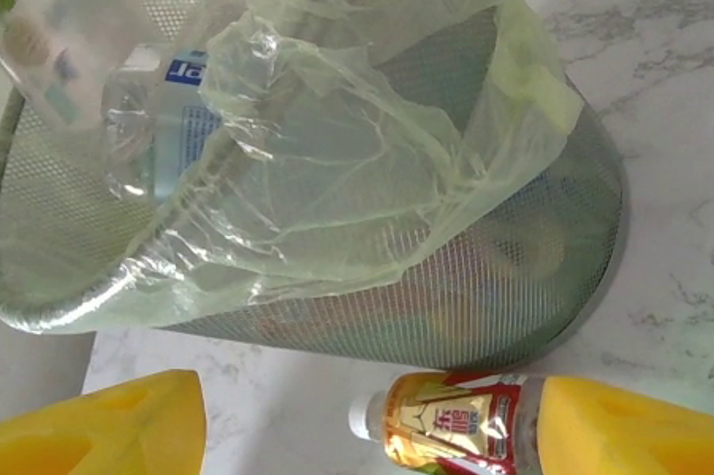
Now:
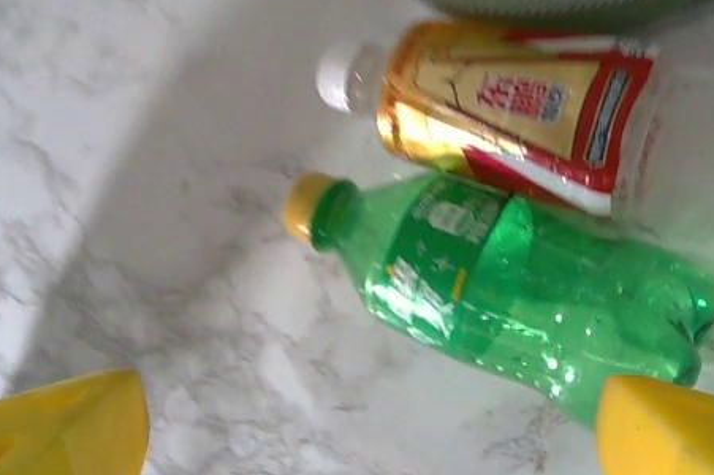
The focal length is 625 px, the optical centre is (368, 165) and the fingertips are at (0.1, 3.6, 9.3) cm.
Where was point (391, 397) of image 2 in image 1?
out of view
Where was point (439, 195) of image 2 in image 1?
out of view
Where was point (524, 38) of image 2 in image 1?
[454, 383]
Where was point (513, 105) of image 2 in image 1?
[453, 426]
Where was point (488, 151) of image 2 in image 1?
[447, 457]
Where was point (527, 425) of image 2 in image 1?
out of view
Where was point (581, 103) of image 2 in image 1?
[487, 419]
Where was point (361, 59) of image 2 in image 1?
[371, 406]
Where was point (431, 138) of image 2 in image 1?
[416, 454]
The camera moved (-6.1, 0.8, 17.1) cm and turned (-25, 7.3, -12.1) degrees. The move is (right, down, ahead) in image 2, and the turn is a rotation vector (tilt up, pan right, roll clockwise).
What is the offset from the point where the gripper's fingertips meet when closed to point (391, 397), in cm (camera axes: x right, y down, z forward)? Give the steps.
Match in image 1: out of view, so can't triangulate
Depth by eye ≈ 27.0 cm
Right of the camera = (x - centre x) × depth / focal length = (391 - 368) × 27.0 / 625 = 1.0 cm
Down from the camera = (y - centre y) × depth / focal length = (397 - 165) × 27.0 / 625 = 10.0 cm
Offset = (right, down, depth) - fingertips = (1.0, 10.0, 27.0) - (0.1, 3.6, 9.3) = (0.9, 6.4, 17.7) cm
If I closed now, would that point be between the fingertips? no
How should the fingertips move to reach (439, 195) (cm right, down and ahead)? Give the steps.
Match in image 1: out of view, so can't triangulate
Depth by eye ≈ 22.0 cm
Right of the camera = (x - centre x) × depth / focal length = (439 - 368) × 22.0 / 625 = 2.5 cm
Down from the camera = (y - centre y) × depth / focal length = (195 - 165) × 22.0 / 625 = 1.1 cm
Offset = (right, down, depth) - fingertips = (2.5, 1.1, 22.0) - (0.1, 3.6, 9.3) = (2.4, -2.5, 12.7) cm
If I closed now, would that point be between the fingertips? no
